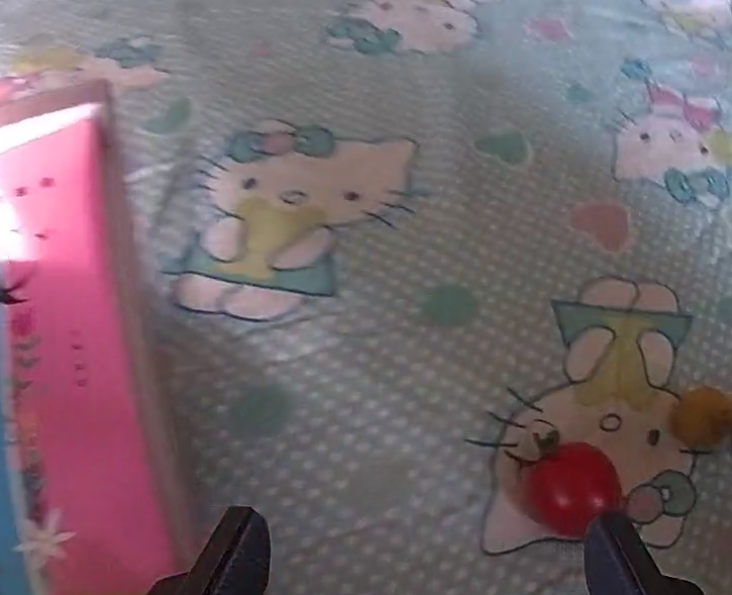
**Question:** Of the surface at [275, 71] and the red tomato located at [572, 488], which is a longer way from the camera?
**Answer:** surface at [275, 71]

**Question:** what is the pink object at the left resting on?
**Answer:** the cartoon-print cloth

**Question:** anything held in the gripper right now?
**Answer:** no, nothing between the fingers

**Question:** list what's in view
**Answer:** A small red tomato, a small orange-yellow round item, a pink box-like object and a cartoon cat print cloth, plus the gripper's two dark fingertips.

